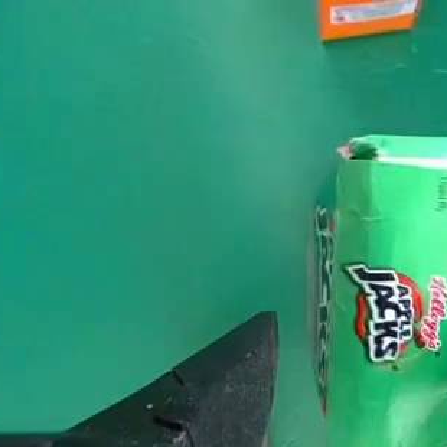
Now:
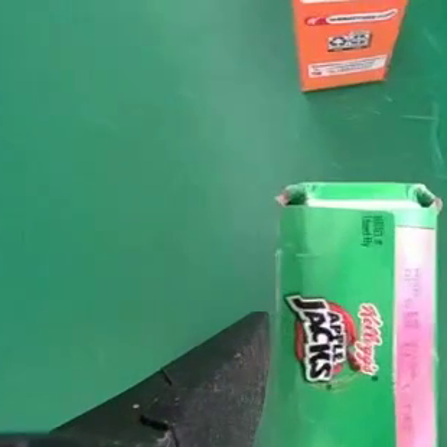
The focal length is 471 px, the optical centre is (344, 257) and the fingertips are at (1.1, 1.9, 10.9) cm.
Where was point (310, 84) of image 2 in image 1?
[331, 32]
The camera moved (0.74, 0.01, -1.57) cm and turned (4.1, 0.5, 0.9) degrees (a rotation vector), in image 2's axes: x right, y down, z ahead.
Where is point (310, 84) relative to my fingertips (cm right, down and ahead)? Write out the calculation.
In image 1: (331, 32)
Lens distortion: small
Corrected for the turn = (331, 32) rotated by (-4.1, -0.5, -0.9) degrees = (324, 72)
Shift in x = 324 − 310 = 14 px
Pixels from centre = 324 − 344 = -20 px
Depth = (focal length × move right − pixels from centre × move ahead) ÷ shift = (471 × 0.74 − (-20) × (-1.57)) ÷ 14 = (348.54 − 31.4) ÷ 14 = 317.14 ÷ 14 = 22.7 cm
Right of the camera = (x − centre x) × depth ÷ focal length = (310 − 344) × 22.7 ÷ 471 = -1.6 cm
Down from the camera = (y − centre y) × depth ÷ focal length = (84 − 257) × 22.7 ÷ 471 = -8.3 cm
Offset = (right, down, depth) − fingertips = (-1.6, -8.3, 22.7) − (1.1, 1.9, 10.9) = (-2.7, -10.2, 11.8) cm
Between the fingers? no
